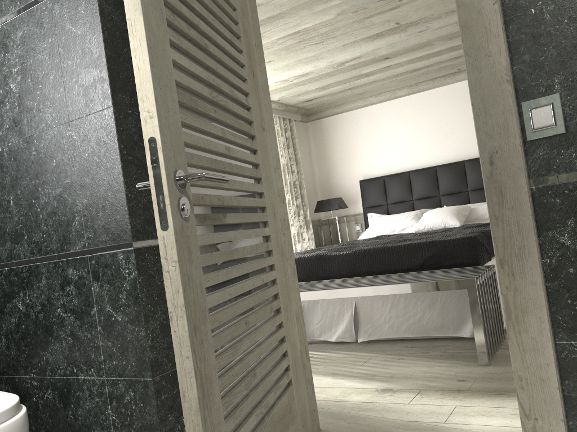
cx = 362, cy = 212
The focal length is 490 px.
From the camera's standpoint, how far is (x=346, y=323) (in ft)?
13.8

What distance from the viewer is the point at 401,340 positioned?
4.07 metres

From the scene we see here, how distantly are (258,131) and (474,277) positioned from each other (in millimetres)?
1707

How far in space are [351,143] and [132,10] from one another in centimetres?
609

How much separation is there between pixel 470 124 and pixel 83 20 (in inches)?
209

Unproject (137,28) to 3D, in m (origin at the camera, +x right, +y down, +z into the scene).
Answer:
(-0.64, -0.52, 1.40)

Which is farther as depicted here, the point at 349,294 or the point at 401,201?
the point at 401,201

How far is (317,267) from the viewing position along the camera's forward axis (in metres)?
4.40

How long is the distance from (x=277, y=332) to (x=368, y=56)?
3.94 metres

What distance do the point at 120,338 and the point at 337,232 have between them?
5.65m

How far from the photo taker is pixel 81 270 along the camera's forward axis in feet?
6.95

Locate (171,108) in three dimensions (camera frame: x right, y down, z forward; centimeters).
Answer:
(-57, -31, 148)

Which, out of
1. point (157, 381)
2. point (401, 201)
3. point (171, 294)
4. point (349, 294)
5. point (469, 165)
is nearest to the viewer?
point (171, 294)

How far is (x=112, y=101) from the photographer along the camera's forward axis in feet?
6.48

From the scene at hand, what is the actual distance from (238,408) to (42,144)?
4.93ft

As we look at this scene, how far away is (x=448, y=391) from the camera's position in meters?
2.77

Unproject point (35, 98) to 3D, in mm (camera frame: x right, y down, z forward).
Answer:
(-1463, -512, 2202)

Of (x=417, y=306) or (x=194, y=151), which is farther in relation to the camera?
(x=417, y=306)

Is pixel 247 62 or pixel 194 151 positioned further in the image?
pixel 247 62

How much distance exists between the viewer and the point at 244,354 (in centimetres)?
180

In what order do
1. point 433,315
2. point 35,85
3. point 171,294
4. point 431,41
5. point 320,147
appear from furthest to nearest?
point 320,147 > point 431,41 > point 433,315 > point 35,85 > point 171,294

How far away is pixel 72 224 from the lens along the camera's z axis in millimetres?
2128

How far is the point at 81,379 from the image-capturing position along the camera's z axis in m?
2.16
